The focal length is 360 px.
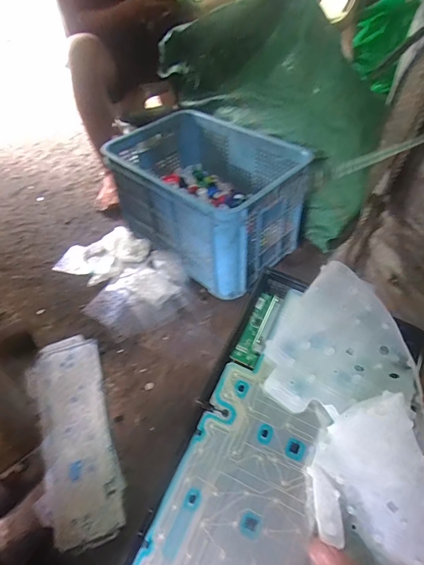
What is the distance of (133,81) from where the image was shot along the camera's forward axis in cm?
136.4

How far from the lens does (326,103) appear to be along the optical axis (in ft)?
3.350

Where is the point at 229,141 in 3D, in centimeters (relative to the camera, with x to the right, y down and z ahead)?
(5.4, -43.0, 110.0)

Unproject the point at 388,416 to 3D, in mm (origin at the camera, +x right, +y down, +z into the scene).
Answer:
(112, 85, 230)

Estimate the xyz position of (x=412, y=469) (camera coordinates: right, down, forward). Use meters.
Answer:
(0.121, 0.112, 0.217)

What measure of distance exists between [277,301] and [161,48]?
103.7 cm

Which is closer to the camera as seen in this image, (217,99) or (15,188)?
(217,99)

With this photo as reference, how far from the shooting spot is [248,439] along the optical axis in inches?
10.26

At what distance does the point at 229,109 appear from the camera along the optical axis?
3.457 ft

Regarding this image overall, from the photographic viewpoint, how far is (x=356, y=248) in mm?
906

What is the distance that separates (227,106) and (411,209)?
0.637m

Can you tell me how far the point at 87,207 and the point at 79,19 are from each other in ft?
1.991

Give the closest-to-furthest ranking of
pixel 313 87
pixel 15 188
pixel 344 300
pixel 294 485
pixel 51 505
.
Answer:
pixel 294 485, pixel 344 300, pixel 51 505, pixel 313 87, pixel 15 188

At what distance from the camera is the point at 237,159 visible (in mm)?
1121

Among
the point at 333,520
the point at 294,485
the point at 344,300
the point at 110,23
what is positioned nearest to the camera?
the point at 333,520

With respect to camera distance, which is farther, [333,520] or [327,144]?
[327,144]

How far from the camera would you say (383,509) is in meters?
0.223

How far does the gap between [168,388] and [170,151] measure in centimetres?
77.6

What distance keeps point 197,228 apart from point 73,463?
57.9 centimetres

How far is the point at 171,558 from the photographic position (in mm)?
228

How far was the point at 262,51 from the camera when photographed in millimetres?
1069

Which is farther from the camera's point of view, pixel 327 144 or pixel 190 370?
pixel 327 144

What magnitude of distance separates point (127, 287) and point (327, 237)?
62.4 centimetres
